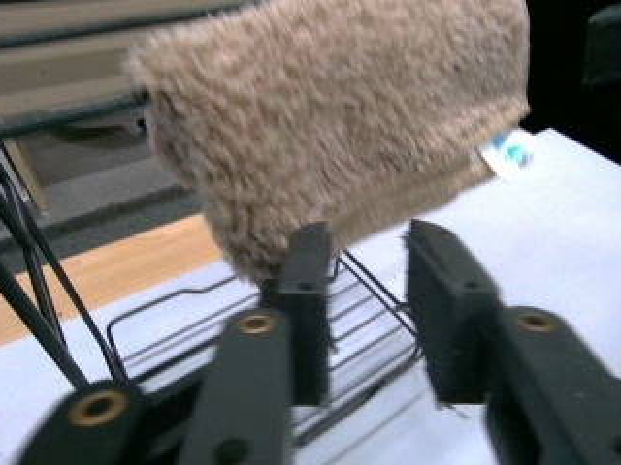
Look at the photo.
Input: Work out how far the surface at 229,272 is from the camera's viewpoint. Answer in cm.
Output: 41.0 centimeters or so.
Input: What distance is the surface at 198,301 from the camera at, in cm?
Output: I'd estimate 38.3 centimeters.
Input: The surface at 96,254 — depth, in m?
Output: Around 0.441 meters.
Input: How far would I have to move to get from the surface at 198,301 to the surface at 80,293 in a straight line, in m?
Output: Best guess: 0.117 meters.
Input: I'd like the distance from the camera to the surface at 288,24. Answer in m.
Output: The surface at 288,24 sits about 0.115 meters away.
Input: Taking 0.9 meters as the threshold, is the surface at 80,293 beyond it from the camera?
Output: No.
